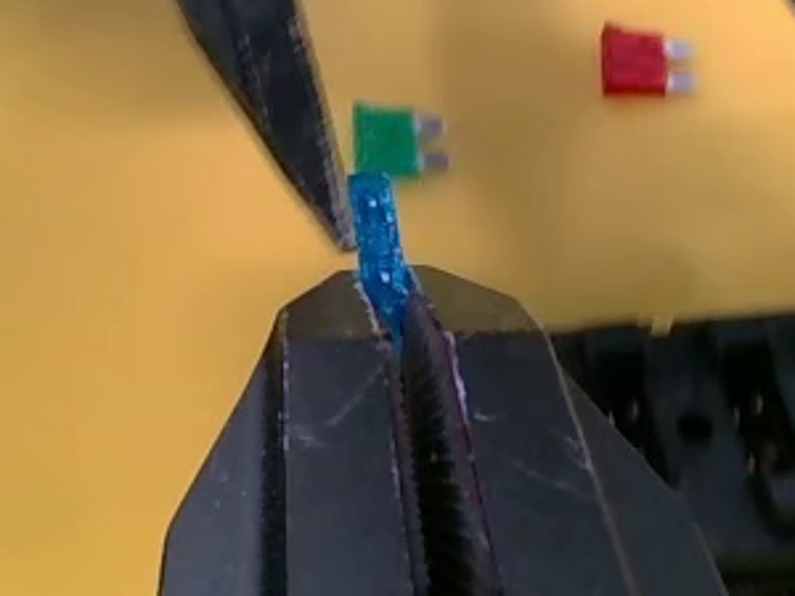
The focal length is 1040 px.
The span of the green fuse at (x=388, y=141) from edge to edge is 17 mm.
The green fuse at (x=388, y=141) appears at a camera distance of 215 mm.
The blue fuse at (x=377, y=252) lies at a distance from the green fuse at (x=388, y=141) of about 117 mm.
